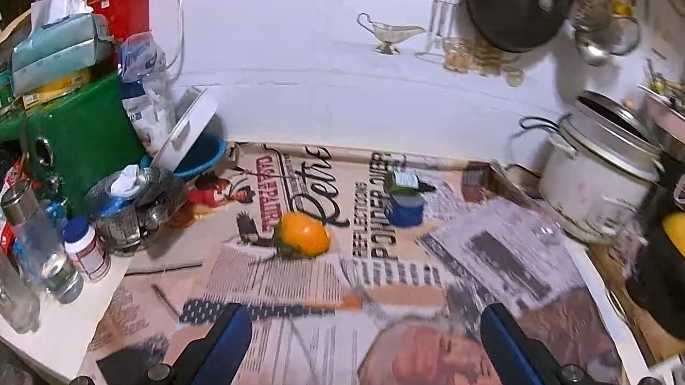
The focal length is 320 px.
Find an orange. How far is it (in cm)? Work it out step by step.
Pixel: (302, 234)
Endpoints: (273, 236), (329, 233)
Apparent size = √((329 - 273)² + (236 - 233)²) = 56 px
Physical size ≈ 8.1 cm
Distance from the camera = focal length × physical size / apparent size = 320 × 8.1 / 56 = 46.3 cm
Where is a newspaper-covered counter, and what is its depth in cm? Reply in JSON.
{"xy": [314, 302], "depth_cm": 39.2}
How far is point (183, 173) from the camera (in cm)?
49.0
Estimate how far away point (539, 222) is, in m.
0.60
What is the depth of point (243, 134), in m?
0.64
